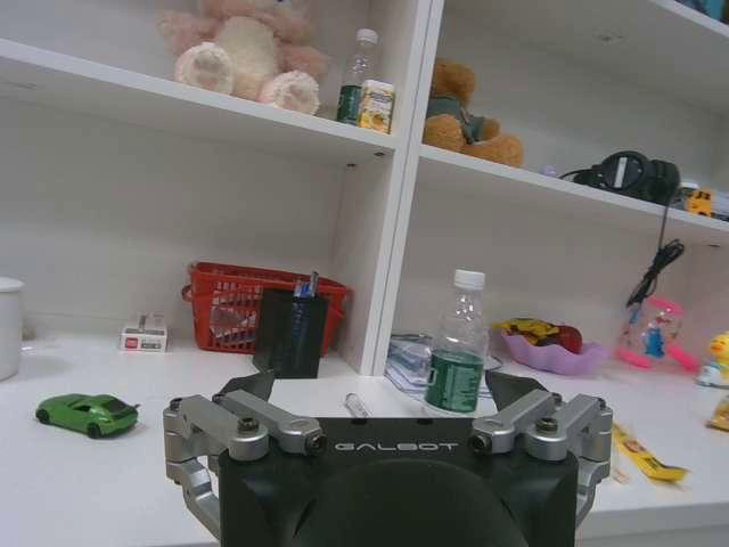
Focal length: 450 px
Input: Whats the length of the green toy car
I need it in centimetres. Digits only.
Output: 8.2
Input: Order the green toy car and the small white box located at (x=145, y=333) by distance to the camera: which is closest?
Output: green toy car
